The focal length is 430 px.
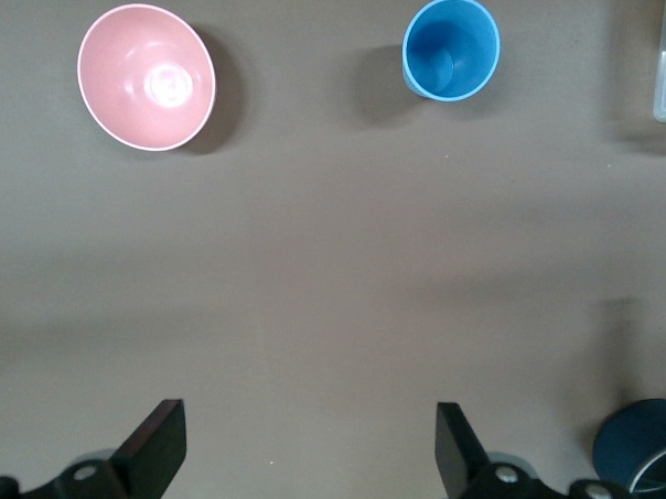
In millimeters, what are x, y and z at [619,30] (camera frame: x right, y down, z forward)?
(308, -237, 452)

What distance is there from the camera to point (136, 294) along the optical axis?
21.32 inches

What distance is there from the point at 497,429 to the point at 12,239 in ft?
2.214

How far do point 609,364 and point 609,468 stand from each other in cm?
13.7

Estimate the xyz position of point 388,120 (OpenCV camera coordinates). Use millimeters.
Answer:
(63, -145, 481)

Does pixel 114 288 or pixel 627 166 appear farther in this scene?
pixel 114 288

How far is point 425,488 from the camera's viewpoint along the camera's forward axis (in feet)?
1.988

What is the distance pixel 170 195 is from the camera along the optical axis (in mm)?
509

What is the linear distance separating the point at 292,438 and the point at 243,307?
204mm

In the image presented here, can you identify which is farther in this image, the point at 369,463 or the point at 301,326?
the point at 369,463

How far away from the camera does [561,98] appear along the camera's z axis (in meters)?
0.470

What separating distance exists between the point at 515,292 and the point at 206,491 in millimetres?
517

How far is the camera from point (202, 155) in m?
0.497

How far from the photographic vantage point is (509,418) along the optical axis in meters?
0.573

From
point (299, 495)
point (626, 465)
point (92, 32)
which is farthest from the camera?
point (299, 495)

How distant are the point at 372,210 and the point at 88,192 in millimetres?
337

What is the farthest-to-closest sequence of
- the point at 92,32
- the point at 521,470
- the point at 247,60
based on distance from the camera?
the point at 247,60 > the point at 92,32 > the point at 521,470

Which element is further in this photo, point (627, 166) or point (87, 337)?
point (87, 337)

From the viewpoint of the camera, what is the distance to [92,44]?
0.423 metres

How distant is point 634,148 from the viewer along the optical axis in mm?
481

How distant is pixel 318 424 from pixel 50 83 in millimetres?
528

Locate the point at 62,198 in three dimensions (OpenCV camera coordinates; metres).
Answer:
(-0.322, -0.060, 0.513)

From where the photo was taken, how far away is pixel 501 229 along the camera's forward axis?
1.667 feet
